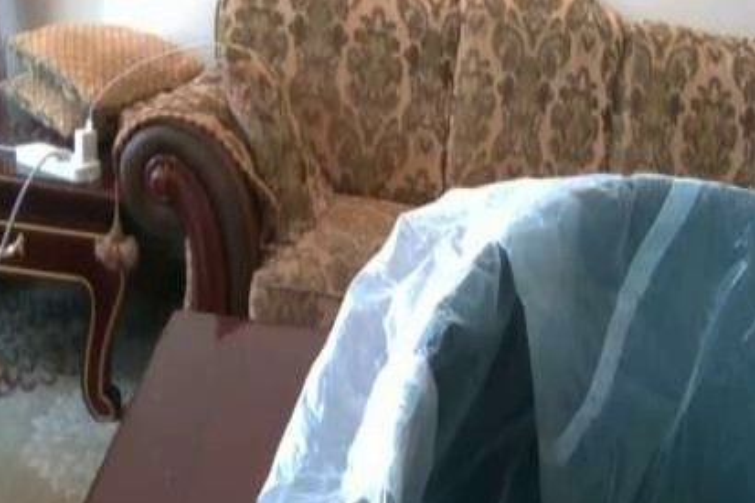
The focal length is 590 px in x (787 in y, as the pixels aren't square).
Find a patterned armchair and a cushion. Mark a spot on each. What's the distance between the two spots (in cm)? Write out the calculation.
Patterned armchair: at (361, 96), depth ≈ 187.2 cm
Cushion: at (540, 53), depth ≈ 188.3 cm
Difference in the image plane ≈ 58.0 cm
Depth difference = 188.3 - 187.2 = 1.1 cm
Straight-line distance = √(difference in the image plane² + depth difference²) = √(58.0² + 1.1²) = 58.0 cm
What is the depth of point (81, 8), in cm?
206.5
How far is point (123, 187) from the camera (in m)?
1.360
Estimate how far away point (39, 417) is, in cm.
154.8
